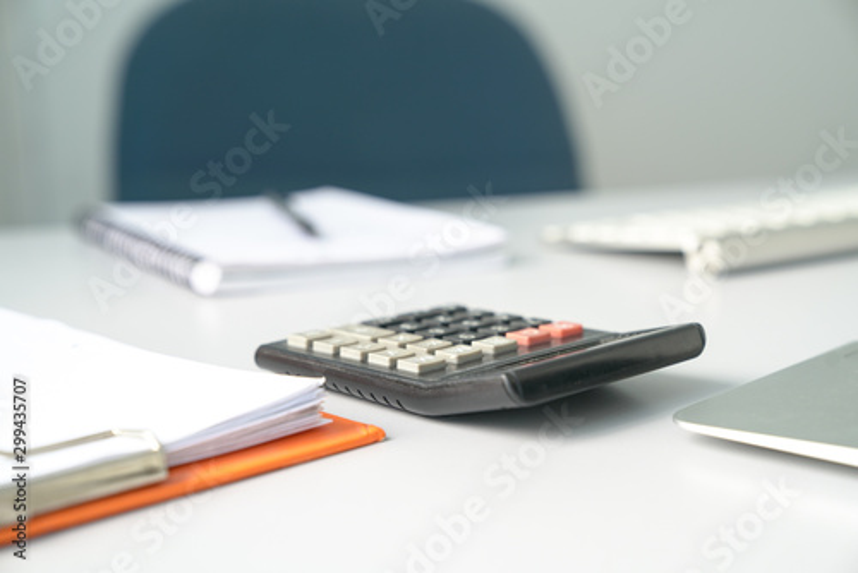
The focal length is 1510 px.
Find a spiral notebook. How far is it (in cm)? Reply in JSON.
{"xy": [287, 239], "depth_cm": 89.7}
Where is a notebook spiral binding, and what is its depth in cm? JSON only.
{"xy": [141, 249], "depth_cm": 89.3}
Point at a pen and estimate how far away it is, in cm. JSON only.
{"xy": [292, 213], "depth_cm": 93.1}
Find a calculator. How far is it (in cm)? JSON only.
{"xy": [472, 359], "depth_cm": 57.8}
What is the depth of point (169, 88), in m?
1.29
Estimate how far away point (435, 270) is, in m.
0.86
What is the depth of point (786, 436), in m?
0.52
